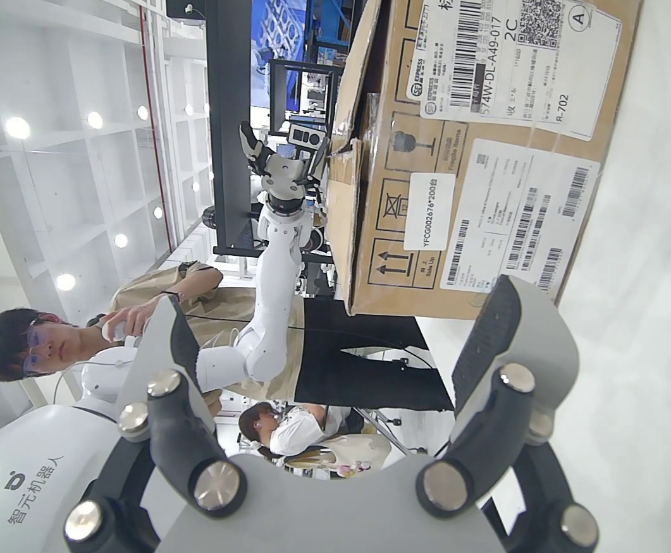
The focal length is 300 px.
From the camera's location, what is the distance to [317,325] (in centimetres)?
103.5

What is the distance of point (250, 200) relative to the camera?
1038mm

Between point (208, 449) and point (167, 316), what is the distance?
0.055 meters

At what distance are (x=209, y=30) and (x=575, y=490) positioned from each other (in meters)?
0.911

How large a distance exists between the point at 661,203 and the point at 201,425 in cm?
24.5

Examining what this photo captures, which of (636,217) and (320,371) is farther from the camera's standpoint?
(320,371)

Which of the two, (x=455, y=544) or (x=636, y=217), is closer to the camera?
(x=455, y=544)

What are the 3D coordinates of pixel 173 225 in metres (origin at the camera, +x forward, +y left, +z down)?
(5.145, 2.720, -0.787)

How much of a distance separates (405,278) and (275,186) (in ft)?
1.145

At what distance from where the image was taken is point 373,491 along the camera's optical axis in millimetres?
57

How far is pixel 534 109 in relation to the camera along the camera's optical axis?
0.585ft

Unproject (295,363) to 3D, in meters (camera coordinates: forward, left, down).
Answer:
(0.942, 0.123, 0.273)

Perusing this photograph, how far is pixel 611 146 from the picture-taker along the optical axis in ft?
0.607

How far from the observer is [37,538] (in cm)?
28.5

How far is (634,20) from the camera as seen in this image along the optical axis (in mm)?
159

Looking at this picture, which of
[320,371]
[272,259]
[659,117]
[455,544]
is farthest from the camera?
[320,371]

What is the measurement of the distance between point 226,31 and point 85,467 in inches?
33.08

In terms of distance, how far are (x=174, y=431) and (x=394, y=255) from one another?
0.168 metres

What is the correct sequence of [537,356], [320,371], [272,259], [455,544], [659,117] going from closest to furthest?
1. [455,544]
2. [537,356]
3. [659,117]
4. [272,259]
5. [320,371]

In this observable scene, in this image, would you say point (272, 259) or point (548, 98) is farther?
point (272, 259)

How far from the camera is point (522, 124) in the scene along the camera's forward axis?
181mm

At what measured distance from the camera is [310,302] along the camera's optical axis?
107.4cm

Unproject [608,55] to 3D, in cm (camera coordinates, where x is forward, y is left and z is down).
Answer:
(16.8, -17.2, -13.9)
